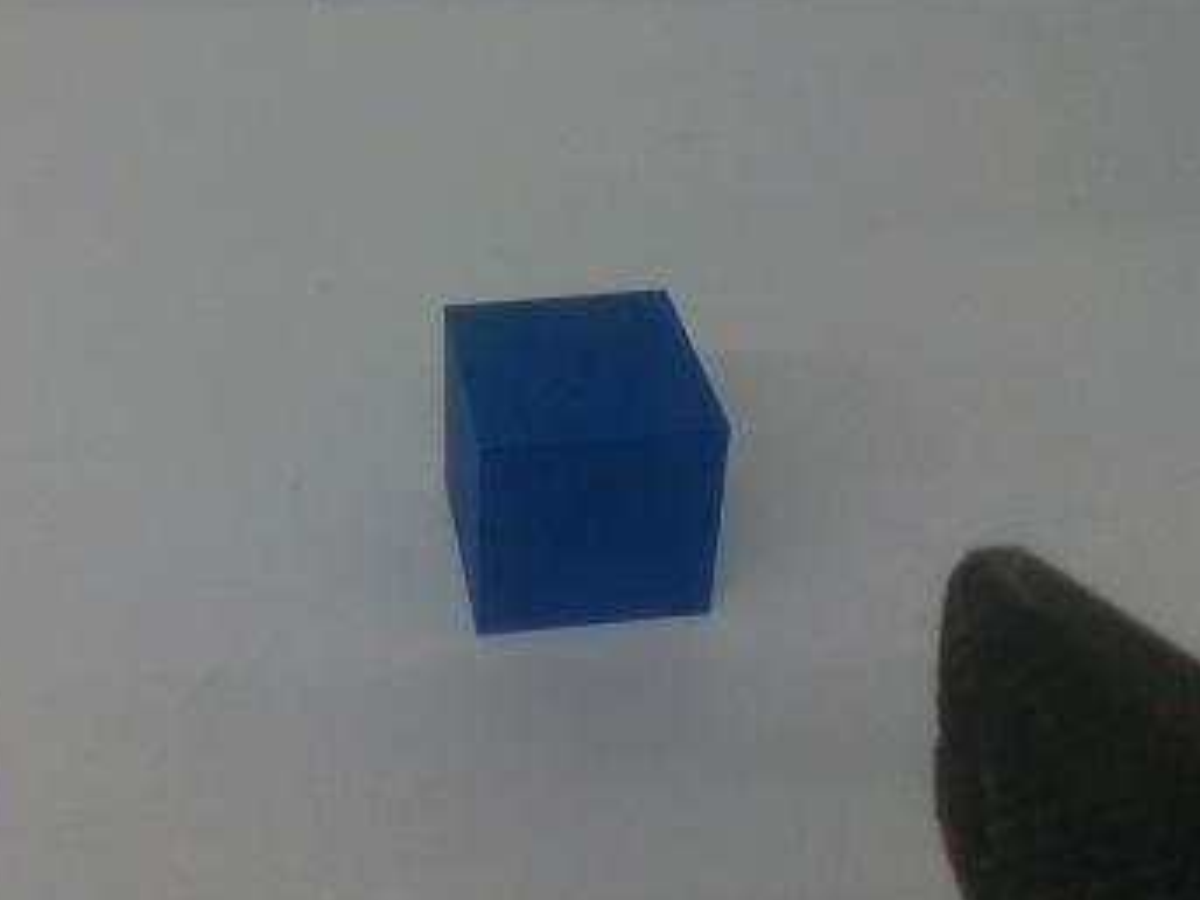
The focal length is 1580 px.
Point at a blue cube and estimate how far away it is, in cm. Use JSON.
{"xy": [586, 432], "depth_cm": 30.8}
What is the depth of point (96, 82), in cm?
58.5
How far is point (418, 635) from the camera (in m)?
0.338
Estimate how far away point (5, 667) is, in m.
0.332
